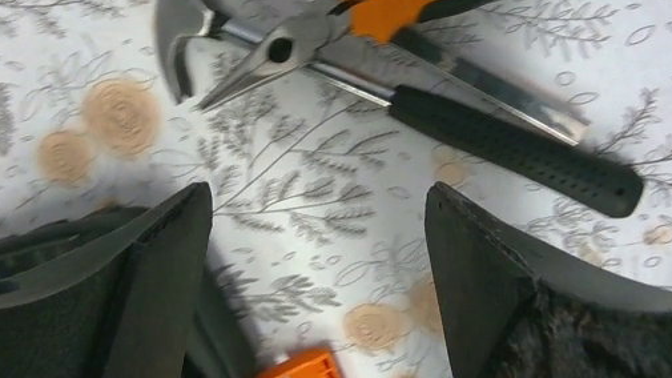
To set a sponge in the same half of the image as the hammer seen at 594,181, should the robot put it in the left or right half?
right

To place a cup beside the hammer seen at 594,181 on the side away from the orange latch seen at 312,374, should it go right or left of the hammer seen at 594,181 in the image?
right

